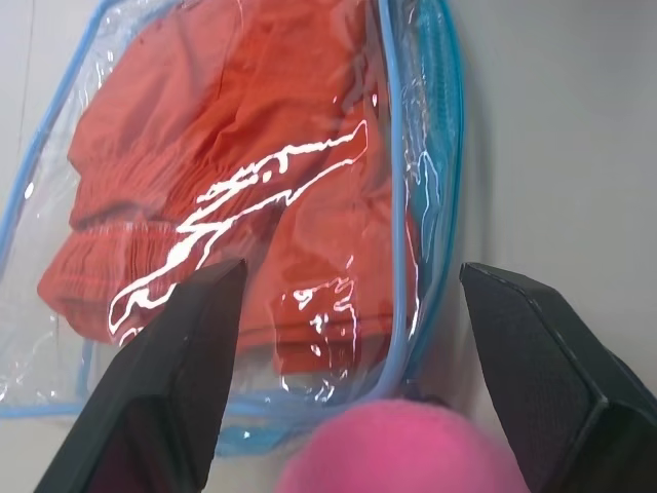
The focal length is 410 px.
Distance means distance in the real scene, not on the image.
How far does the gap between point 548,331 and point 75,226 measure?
179 mm

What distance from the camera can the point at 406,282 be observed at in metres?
0.120

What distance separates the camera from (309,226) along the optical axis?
0.137m

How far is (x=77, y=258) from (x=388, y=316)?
128 millimetres

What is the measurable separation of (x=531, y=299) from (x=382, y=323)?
51 millimetres

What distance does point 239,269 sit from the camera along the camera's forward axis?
0.320 ft

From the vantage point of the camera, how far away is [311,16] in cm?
16.4

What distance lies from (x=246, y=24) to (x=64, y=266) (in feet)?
0.413

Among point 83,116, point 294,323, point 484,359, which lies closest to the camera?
point 484,359

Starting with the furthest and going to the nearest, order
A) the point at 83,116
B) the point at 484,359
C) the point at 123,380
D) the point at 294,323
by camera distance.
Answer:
the point at 83,116 → the point at 294,323 → the point at 484,359 → the point at 123,380

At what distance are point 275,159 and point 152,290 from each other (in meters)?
0.066

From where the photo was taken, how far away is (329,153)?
0.147 metres

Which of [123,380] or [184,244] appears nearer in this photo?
[123,380]

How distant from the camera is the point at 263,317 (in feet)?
0.428

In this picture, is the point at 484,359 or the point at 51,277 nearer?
the point at 484,359

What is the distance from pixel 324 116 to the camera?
0.498 ft

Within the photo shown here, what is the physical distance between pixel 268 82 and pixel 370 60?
0.132ft

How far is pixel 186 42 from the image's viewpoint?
177 millimetres

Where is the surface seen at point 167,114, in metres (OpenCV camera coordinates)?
(-0.067, -0.055, 0.167)

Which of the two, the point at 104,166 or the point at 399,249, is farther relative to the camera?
the point at 104,166

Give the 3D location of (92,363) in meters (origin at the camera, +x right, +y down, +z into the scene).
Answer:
(-0.101, 0.050, 0.172)

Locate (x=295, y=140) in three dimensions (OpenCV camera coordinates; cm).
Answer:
(-1.3, -4.0, 15.1)

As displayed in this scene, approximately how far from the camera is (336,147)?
0.484ft
